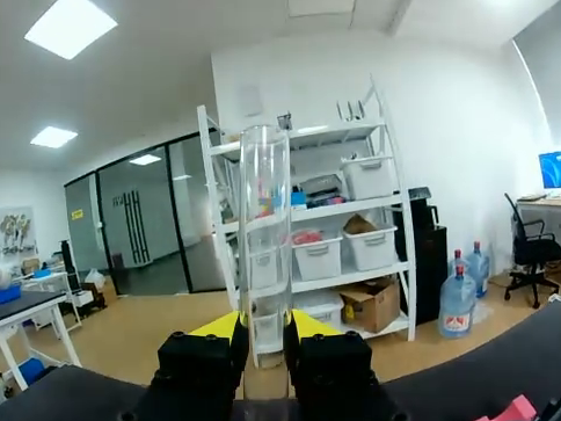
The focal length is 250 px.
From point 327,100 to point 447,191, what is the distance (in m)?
1.286

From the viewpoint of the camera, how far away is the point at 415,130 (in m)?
1.768

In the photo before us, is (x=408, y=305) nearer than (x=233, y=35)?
Yes

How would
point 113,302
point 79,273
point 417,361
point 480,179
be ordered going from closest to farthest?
point 417,361 < point 480,179 < point 113,302 < point 79,273

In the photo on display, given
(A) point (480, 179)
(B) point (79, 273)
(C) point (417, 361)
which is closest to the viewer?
(C) point (417, 361)

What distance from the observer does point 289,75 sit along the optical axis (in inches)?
72.49

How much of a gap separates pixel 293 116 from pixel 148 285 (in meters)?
3.326

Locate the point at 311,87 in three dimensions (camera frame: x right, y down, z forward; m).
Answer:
(0.256, -1.016, 1.834)

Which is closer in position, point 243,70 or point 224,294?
point 243,70

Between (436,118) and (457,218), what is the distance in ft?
2.929

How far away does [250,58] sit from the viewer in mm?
1849

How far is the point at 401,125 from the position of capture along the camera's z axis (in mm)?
1783

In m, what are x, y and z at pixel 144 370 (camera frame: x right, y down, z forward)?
(-1.074, 1.253, 1.406)

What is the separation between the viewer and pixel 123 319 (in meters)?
2.420

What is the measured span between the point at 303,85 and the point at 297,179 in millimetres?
799

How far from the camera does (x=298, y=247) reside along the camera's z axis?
1367mm

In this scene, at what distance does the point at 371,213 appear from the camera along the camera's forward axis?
1.826 m

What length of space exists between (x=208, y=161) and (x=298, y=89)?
100.2 cm

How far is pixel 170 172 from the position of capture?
3296 mm

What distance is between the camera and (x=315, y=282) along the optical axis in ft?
4.506

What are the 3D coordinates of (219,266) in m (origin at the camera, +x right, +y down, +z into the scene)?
(-0.853, 0.777, 3.307)

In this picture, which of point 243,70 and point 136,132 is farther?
point 136,132

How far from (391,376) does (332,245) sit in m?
0.879
